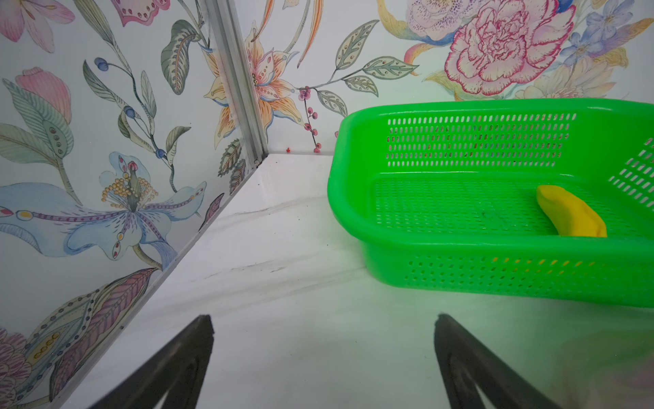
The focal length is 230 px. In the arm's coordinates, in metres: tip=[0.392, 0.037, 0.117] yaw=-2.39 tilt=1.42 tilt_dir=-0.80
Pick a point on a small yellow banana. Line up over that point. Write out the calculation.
Small yellow banana: at (570, 215)
Going straight down, the gripper lands: below the picture
Offset right in the picture: about 0.250 m
Offset up in the picture: about 0.132 m
Picture right, in the arm's axes = (cos(yaw), sin(yaw)) = (cos(-2.39), sin(-2.39)) = (-0.731, -0.683)
Picture up, in the arm's axes = (-sin(yaw), cos(yaw)) = (0.683, -0.731)
Move = offset right * picture right + offset up * picture up = 0.250 * (-0.731, -0.683) + 0.132 * (0.683, -0.731) = (-0.093, -0.267) m
New position = tip + move = (0.392, 0.037) + (-0.093, -0.267) = (0.299, -0.230) m
Length of the move = sqrt((-0.093)^2 + (-0.267)^2) = 0.283 m
Lined up before moving (within 0.02 m)? 0.283 >= 0.02, so no
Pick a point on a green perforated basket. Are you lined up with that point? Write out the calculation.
Green perforated basket: at (460, 104)
Going straight down, the gripper lands: below the picture
Offset right in the picture: about 0.200 m
Offset up in the picture: about 0.290 m
Picture right, in the arm's axes = (cos(yaw), sin(yaw)) = (cos(-2.39), sin(-2.39)) = (-0.731, -0.683)
Picture up, in the arm's axes = (-sin(yaw), cos(yaw)) = (0.683, -0.731)
Move = offset right * picture right + offset up * picture up = 0.200 * (-0.731, -0.683) + 0.290 * (0.683, -0.731) = (0.052, -0.349) m
New position = tip + move = (0.392, 0.037) + (0.052, -0.349) = (0.444, -0.312) m
Length of the move = sqrt(0.052^2 + (-0.349)^2) = 0.353 m
Lined up (within 0.02 m)? 0.353 >= 0.02, so no
